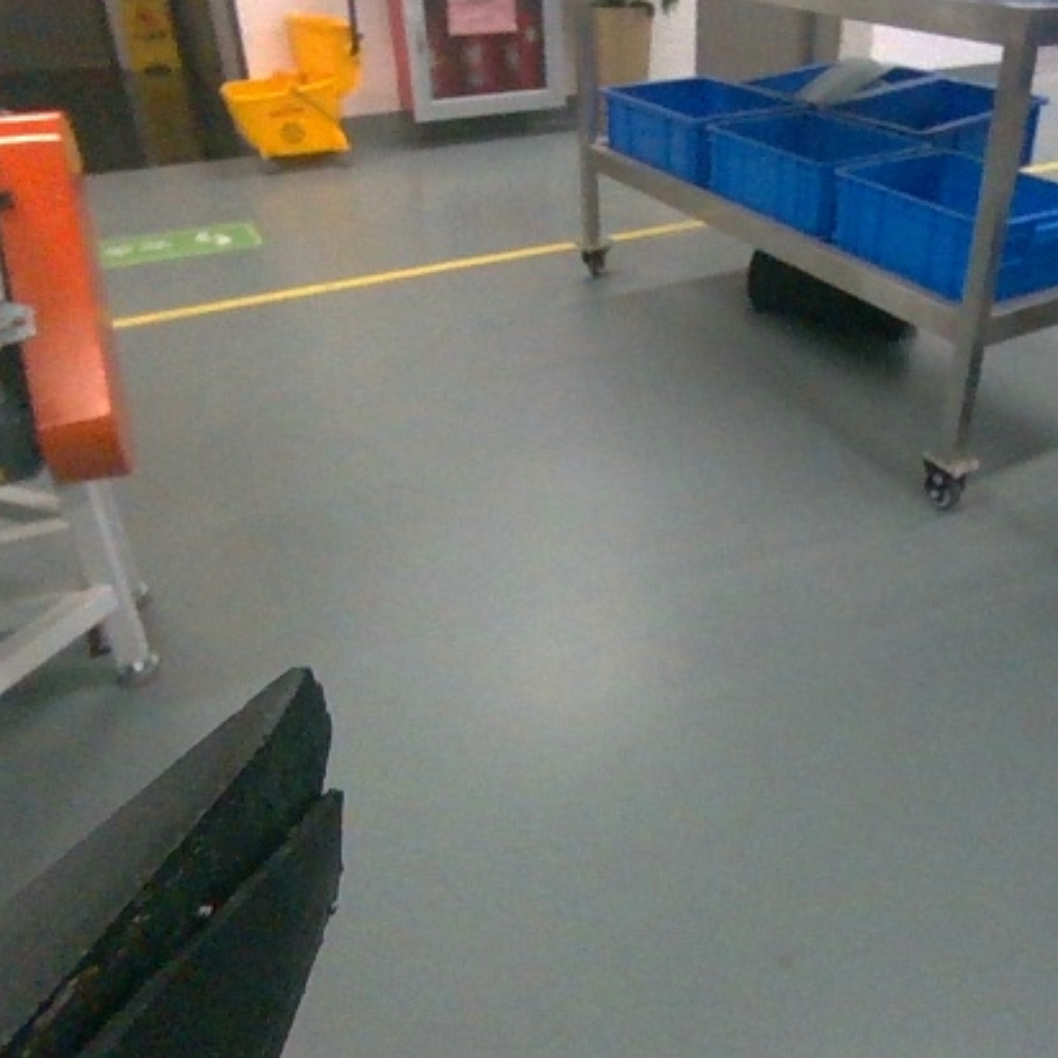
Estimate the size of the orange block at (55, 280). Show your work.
Real size: about 42.2 cm
Edges: (22, 113), (94, 479)
Apparent size = sqrt((94 - 22)^2 + (479 - 113)^2) = 373 px
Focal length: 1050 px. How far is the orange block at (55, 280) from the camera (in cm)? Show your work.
Distance = focal length * real size / apparent size = 1050 * 42.2 / 373 = 118.8 cm
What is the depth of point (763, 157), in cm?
220.2
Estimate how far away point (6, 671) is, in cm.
132.2
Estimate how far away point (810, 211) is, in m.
2.120
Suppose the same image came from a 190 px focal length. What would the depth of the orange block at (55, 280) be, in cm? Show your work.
Distance = focal length * real size / apparent size = 190 * 42.2 / 373 = 21.5 cm
